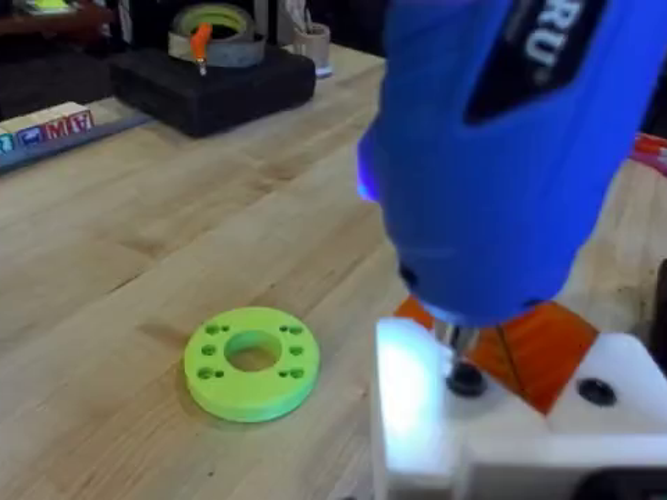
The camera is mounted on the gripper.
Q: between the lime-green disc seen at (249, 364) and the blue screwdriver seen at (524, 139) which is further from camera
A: The lime-green disc
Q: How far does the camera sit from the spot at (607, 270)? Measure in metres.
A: About 0.49 m
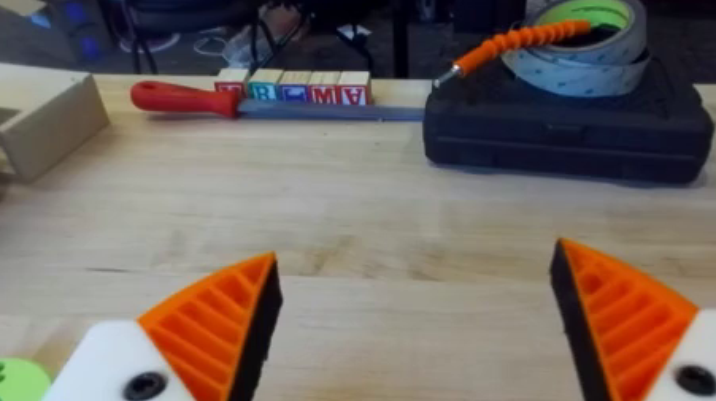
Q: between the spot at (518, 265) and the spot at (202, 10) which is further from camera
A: The spot at (202, 10)
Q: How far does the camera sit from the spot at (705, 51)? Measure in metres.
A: About 2.49 m
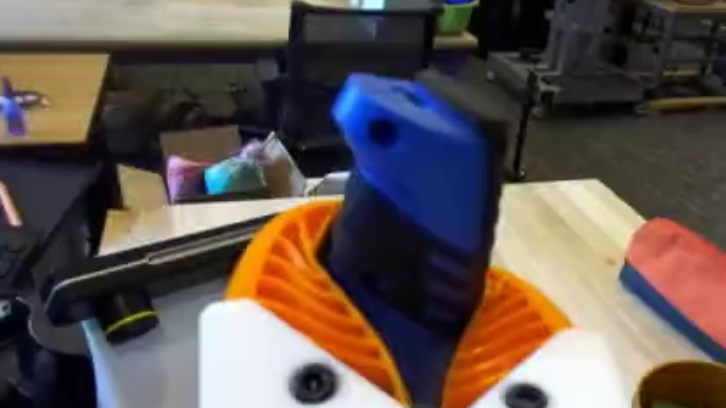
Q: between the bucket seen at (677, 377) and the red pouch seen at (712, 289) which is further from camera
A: The red pouch
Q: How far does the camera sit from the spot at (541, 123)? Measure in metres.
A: About 3.87 m
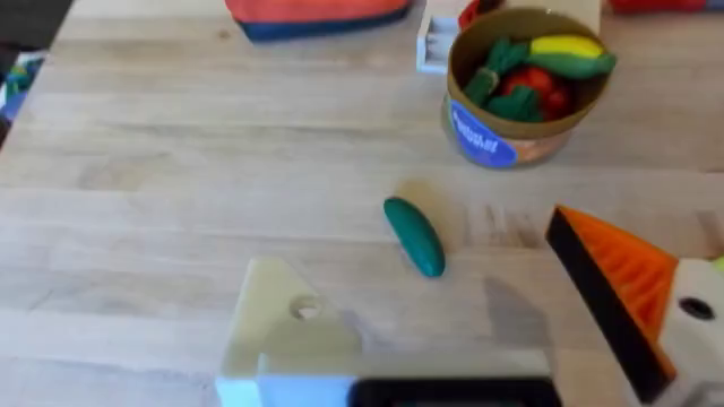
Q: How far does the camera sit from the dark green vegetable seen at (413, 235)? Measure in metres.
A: About 0.38 m
